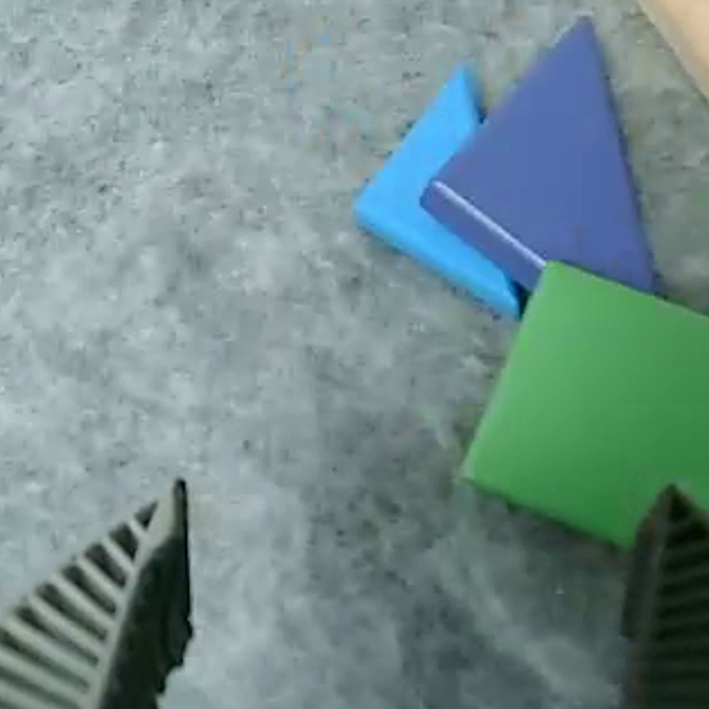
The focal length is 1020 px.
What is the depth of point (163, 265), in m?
0.18
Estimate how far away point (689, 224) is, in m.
0.15
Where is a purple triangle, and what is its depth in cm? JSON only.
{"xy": [547, 172], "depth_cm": 14.7}
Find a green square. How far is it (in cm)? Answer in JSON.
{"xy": [624, 398], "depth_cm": 13.0}
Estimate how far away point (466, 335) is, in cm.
15.3
